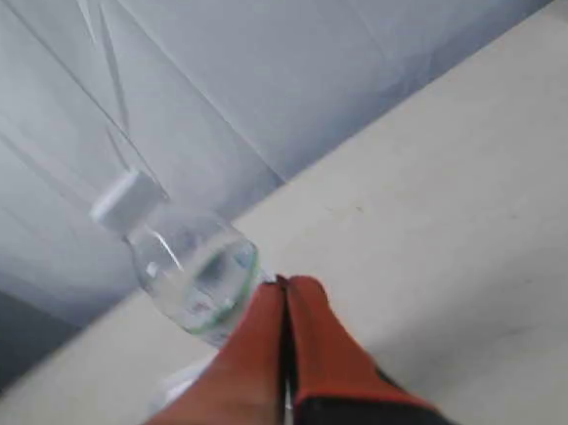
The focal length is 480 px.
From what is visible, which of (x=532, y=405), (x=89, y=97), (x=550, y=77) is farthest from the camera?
(x=89, y=97)

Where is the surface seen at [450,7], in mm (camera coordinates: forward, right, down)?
(634, 222, -274)

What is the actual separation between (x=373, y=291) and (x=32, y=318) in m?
0.71

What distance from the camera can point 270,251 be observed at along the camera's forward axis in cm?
59.9

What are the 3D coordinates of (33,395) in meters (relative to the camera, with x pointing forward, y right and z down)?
(0.767, -0.386, 0.281)

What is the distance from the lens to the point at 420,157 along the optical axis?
0.53 metres

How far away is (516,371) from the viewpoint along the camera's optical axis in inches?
11.77

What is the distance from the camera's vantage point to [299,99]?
0.70 meters

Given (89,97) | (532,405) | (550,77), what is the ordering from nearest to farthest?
(532,405) → (550,77) → (89,97)

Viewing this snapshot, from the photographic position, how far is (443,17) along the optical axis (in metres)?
0.64

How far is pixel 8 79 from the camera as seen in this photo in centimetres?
65.1

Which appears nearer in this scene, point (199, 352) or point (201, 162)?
point (199, 352)

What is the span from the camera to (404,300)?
39.9cm

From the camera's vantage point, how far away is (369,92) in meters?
0.70

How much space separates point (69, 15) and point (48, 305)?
50.9cm

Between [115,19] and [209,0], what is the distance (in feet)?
0.41

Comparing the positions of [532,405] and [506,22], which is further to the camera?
[506,22]

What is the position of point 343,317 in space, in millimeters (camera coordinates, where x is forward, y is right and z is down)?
(430, 52, 92)

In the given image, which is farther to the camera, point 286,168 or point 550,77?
point 286,168

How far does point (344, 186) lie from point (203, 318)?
0.34 meters

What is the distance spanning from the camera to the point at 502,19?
25.44 inches

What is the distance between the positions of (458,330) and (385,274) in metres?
0.10

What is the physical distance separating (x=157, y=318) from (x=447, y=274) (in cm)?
42.9
